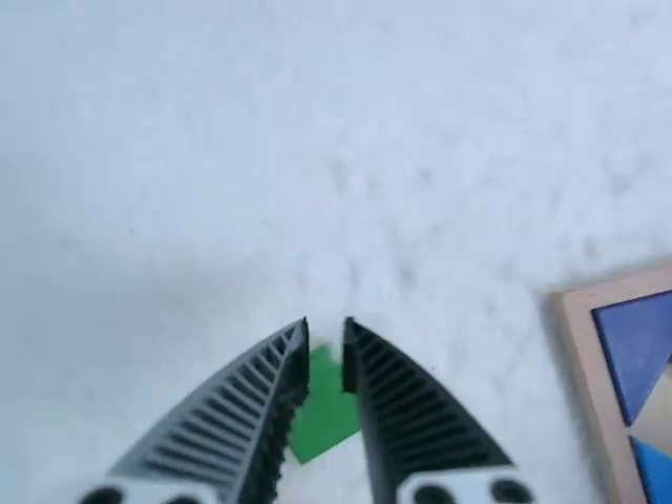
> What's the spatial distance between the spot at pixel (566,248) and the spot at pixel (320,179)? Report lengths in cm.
They're about 10.5 cm apart.
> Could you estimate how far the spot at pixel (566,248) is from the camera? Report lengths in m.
It's 0.195 m away.
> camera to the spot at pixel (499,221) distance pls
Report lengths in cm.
I'd say 19.7 cm.
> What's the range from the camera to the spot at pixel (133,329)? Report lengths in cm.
I'd say 19.4 cm.
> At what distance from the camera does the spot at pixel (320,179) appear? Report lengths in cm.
Somewhere near 20.1 cm.
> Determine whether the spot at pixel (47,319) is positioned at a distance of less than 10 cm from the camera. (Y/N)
N
